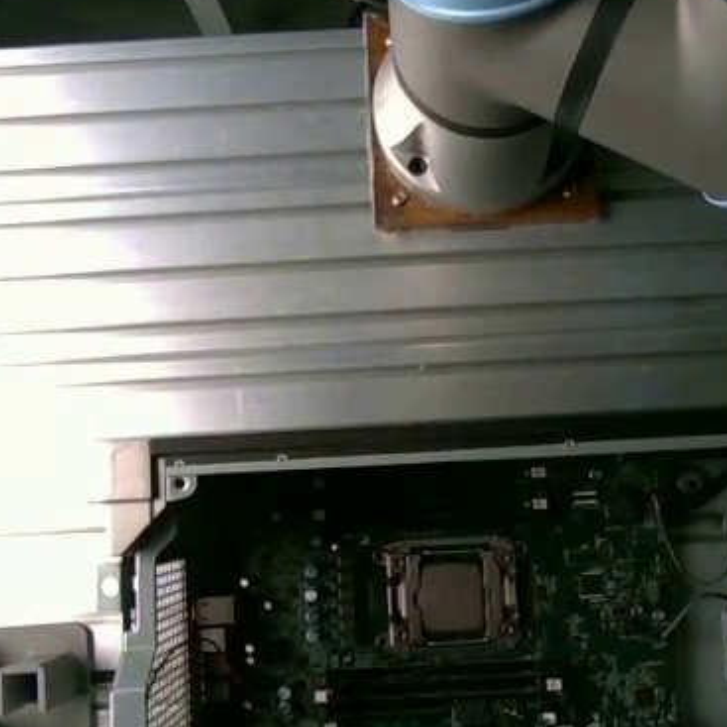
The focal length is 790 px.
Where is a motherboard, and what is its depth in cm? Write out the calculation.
Location: (407, 593)
Edges: (228, 654), (666, 632)
Apparent size = sqrt((666 - 228)^2 + (654 - 632)^2) = 439 px
Physical size: about 28.5 cm
Depth = focal length * physical size / apparent size = 790 * 28.5 / 439 = 51.3 cm
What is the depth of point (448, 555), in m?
0.513
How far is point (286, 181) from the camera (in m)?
0.568
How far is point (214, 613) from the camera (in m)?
0.487
